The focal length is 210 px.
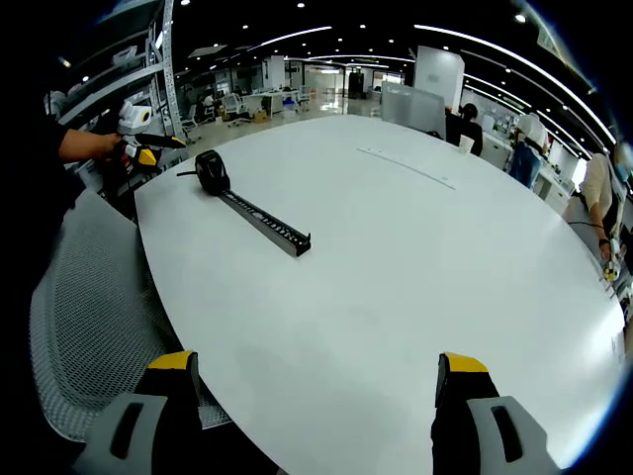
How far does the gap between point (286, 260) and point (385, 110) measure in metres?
1.129

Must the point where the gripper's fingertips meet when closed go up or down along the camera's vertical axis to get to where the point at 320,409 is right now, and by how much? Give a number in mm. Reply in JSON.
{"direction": "down", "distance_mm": 73}

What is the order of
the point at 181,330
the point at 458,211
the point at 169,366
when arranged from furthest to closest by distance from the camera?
the point at 458,211
the point at 181,330
the point at 169,366

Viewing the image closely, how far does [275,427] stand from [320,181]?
380 mm

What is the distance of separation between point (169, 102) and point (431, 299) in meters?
1.352

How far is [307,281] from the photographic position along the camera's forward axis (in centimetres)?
23.3

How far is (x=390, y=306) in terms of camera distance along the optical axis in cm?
21.0

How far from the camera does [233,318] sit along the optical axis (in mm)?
200

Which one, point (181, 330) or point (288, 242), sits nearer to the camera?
point (181, 330)

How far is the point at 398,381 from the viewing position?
0.514 ft

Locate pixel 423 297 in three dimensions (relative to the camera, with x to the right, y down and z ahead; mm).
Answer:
(120, 52, 216)

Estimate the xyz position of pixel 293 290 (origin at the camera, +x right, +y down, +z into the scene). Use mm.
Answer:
(-29, 42, 225)

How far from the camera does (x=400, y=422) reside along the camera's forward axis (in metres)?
0.129

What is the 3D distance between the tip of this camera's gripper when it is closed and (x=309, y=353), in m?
0.064

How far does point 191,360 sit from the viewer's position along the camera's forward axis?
0.083 meters

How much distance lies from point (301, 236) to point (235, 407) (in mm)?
209

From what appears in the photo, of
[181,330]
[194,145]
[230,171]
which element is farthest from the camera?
[194,145]

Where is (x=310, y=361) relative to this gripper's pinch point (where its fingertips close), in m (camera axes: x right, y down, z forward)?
(-0.013, 0.039, 0.048)

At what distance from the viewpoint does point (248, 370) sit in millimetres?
164

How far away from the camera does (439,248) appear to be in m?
0.264

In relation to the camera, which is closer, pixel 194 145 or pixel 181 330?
pixel 181 330

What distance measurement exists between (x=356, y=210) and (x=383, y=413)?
275mm

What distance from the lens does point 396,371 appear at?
164 millimetres

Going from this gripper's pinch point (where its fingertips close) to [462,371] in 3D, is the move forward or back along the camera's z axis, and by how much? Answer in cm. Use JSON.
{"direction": "back", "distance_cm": 5.5}

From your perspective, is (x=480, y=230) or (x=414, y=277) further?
(x=480, y=230)

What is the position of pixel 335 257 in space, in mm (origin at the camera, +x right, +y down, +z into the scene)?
(20, 7, 256)

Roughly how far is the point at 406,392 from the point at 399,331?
2.55 inches
